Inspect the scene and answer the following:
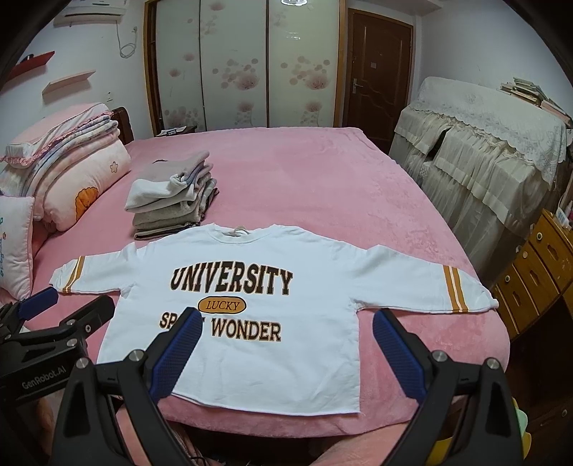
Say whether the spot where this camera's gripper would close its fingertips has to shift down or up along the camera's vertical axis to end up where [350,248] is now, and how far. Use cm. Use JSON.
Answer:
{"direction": "up", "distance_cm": 3.5}

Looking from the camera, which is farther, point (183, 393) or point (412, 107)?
point (412, 107)

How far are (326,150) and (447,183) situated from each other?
0.80 meters

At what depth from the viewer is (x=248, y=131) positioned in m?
1.44

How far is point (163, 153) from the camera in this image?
3.919 ft

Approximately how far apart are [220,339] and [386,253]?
1.371ft

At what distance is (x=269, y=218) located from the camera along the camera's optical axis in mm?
622

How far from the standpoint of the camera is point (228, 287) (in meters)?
0.45

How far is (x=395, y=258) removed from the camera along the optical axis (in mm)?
490

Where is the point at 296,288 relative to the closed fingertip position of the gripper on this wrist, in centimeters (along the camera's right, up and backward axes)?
(1.8, -4.6, -31.2)

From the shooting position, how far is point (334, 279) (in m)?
0.45

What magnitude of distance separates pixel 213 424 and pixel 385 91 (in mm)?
3370

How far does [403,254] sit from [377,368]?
0.971ft

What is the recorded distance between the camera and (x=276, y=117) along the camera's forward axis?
201.5 cm

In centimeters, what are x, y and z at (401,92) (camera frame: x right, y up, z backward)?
(155.9, 211.0, -213.4)

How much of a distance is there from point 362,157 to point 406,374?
1.09 metres

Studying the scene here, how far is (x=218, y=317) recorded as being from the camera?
1.300 feet

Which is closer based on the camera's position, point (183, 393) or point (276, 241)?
point (183, 393)

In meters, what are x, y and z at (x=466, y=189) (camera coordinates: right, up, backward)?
(1.010, 0.328, -0.899)

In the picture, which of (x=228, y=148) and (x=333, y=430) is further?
(x=228, y=148)

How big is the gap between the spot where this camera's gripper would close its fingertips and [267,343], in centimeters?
26.6

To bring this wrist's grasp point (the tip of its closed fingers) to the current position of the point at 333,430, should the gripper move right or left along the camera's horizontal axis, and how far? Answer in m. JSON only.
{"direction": "right", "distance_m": 0.076}

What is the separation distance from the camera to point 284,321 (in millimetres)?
387

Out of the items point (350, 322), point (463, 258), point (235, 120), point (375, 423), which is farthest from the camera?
point (235, 120)

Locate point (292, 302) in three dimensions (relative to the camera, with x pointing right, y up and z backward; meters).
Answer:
(0.010, -0.106, -0.415)

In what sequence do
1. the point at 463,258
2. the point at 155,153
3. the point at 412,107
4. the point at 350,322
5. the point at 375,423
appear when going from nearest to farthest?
1. the point at 375,423
2. the point at 350,322
3. the point at 463,258
4. the point at 155,153
5. the point at 412,107

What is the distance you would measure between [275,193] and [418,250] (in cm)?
48.0
